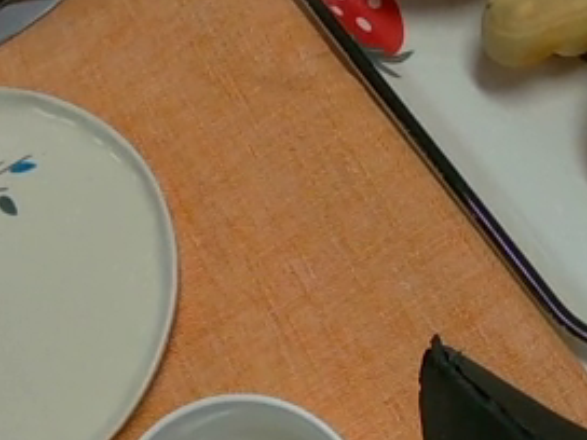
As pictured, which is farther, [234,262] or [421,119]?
[421,119]

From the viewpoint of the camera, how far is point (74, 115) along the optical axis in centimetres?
40.3

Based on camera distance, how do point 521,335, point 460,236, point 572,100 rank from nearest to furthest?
point 521,335, point 460,236, point 572,100

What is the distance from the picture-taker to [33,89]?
42.2cm

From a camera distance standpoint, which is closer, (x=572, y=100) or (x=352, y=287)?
(x=352, y=287)

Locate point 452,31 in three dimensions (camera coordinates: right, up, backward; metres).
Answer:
(0.075, 0.090, -0.417)

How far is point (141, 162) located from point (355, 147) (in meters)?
0.10

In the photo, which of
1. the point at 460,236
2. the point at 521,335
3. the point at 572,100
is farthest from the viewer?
the point at 572,100

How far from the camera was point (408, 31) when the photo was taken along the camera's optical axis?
420mm

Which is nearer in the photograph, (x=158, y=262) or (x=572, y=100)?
(x=158, y=262)

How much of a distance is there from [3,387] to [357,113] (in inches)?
7.84

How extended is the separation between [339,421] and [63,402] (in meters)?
0.12

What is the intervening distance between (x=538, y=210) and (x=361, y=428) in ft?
0.41

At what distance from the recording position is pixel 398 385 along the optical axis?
1.125 ft

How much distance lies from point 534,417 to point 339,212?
0.873 ft

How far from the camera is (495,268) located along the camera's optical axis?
354mm

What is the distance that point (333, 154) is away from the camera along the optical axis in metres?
0.39

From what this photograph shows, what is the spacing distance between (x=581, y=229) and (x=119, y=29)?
0.24 m

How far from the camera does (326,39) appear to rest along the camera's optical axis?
41.1 cm

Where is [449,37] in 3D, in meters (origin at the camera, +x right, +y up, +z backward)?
(0.074, 0.087, -0.416)

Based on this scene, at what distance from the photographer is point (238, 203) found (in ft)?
1.26

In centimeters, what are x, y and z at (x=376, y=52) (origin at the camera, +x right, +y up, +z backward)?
(3.9, 8.0, -41.4)

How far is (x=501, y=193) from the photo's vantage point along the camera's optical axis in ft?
1.25
